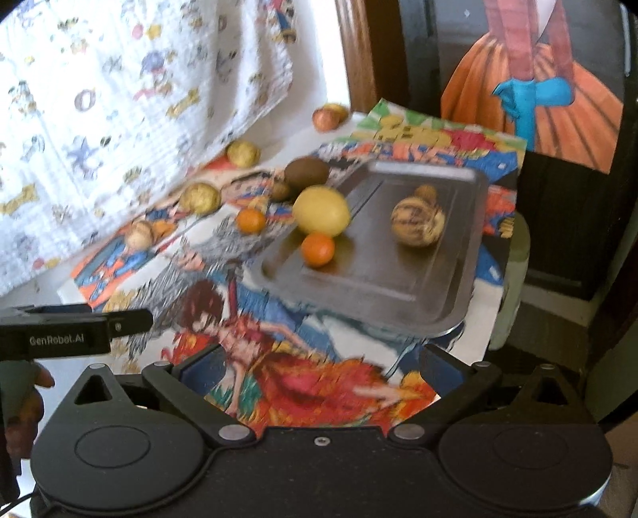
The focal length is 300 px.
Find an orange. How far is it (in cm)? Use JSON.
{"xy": [318, 247], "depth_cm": 28.7}
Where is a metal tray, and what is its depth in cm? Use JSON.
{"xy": [377, 281], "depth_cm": 26.9}
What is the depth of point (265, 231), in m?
0.36
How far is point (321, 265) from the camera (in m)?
0.30
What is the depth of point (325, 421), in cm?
17.9
